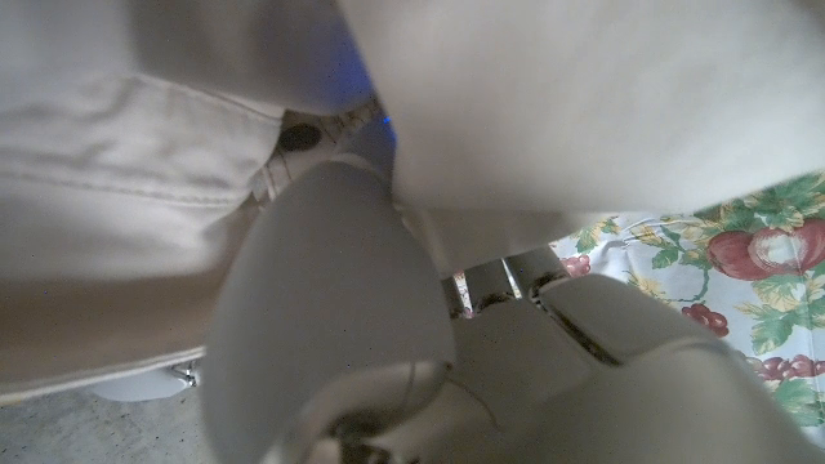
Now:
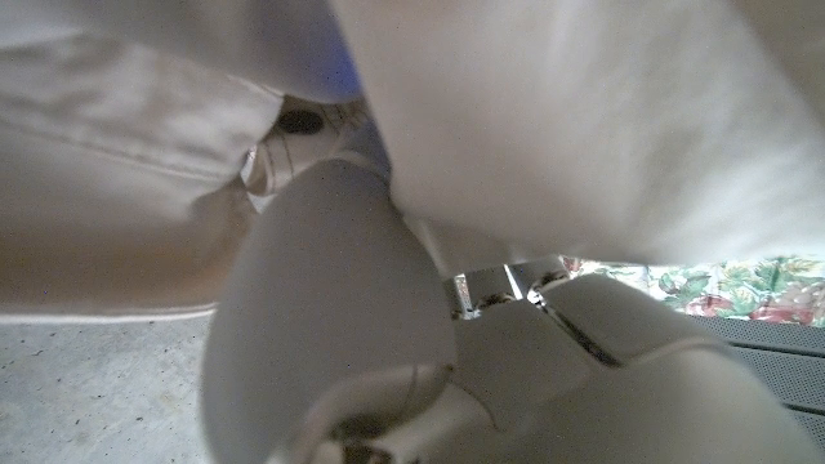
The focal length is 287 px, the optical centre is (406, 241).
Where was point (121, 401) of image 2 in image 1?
out of view
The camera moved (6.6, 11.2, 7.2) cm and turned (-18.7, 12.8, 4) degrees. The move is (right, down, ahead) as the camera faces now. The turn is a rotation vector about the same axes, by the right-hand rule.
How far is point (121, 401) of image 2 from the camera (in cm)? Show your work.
Same point in image 1: out of view, so can't triangulate
Depth by eye ≈ 58.7 cm
